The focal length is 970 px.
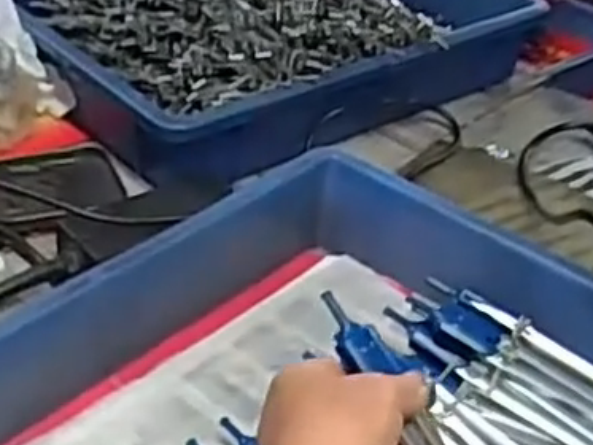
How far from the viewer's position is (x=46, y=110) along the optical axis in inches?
32.64

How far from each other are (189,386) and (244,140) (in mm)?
250

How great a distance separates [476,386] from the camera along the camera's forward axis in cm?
56.1

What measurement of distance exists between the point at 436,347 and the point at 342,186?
14.1 centimetres

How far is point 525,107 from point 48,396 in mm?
590

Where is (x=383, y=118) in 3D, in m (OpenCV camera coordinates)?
(0.076, -0.091, 0.867)

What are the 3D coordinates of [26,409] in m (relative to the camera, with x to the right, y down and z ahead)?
(-0.149, 0.103, 0.521)

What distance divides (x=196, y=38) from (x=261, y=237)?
0.217 m

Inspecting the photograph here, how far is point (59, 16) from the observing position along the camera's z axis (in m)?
0.849

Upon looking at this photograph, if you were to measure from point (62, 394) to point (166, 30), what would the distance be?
0.372 metres

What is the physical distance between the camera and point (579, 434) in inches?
21.76

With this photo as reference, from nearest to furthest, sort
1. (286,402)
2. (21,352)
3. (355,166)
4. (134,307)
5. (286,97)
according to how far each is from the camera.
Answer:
(286,402)
(21,352)
(134,307)
(355,166)
(286,97)

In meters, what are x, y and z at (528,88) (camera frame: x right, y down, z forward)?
(0.226, -0.131, 0.981)

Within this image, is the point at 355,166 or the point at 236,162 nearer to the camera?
the point at 355,166

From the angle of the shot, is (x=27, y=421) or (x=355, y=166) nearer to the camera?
(x=27, y=421)

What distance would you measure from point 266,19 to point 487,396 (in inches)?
13.87

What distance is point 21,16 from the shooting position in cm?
81.9

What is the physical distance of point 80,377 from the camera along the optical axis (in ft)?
1.784

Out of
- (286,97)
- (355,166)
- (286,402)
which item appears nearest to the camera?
(286,402)

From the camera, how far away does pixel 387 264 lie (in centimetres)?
66.6

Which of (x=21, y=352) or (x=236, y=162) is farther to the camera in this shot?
(x=236, y=162)

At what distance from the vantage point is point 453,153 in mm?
851

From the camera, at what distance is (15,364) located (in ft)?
1.647
